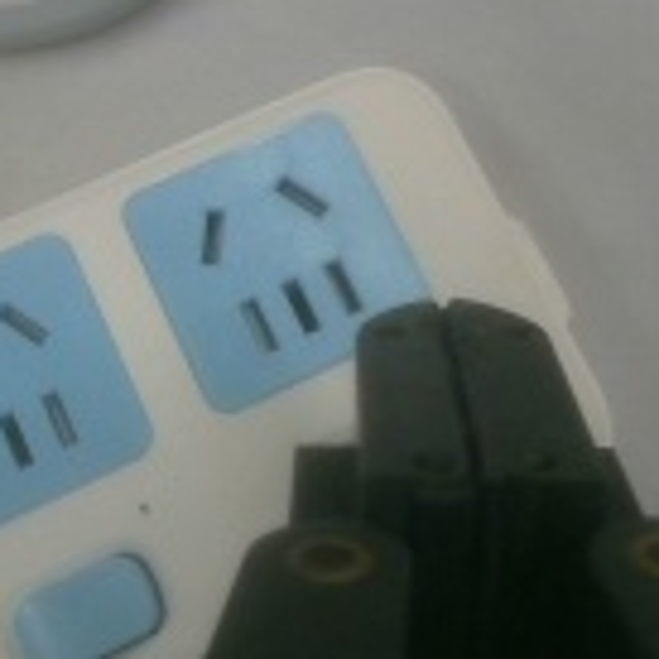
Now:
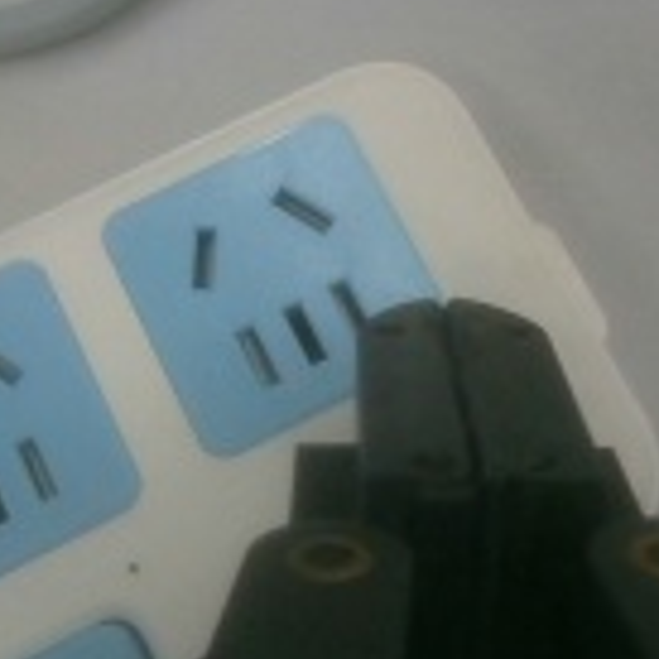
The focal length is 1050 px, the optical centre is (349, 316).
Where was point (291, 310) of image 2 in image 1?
[288, 285]
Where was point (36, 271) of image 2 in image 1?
[61, 244]
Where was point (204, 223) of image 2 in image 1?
[213, 206]
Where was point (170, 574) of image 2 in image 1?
[178, 515]
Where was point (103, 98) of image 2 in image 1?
[117, 90]
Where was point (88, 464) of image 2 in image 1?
[106, 416]
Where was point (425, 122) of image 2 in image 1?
[412, 122]
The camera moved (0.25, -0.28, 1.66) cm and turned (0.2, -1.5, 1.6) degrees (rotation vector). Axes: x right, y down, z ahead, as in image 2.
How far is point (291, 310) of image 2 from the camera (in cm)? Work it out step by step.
Same point in image 1: (288, 285)
Lens distortion: small
Without the rotation = (288, 285) rotated by (-0.2, 1.5, -1.6) degrees = (315, 290)
Disparity in x = 315 − 291 = 24 px
Pixels from centre = 315 − 349 = -34 px
Depth = (focal length × move right − pixels from centre × move ahead) ÷ disparity = (1050 × 0.25 − (-34) × 1.66) ÷ 24 = (262.5 − (-56.44)) ÷ 24 = 318.94 ÷ 24 = 13.3 cm
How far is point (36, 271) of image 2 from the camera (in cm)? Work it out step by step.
Same point in image 1: (61, 244)
Lens distortion: small
Without the rotation = (61, 244) rotated by (-0.2, 1.5, -1.6) degrees = (89, 256)
Disparity in x = 89 − 36 = 53 px
Pixels from centre = 89 − 349 = -260 px
Depth = (focal length × move right − pixels from centre × move ahead) ÷ disparity = (1050 × 0.25 − (-260) × 1.66) ÷ 53 = (262.5 − (-431.6)) ÷ 53 = 694.1 ÷ 53 = 13.1 cm
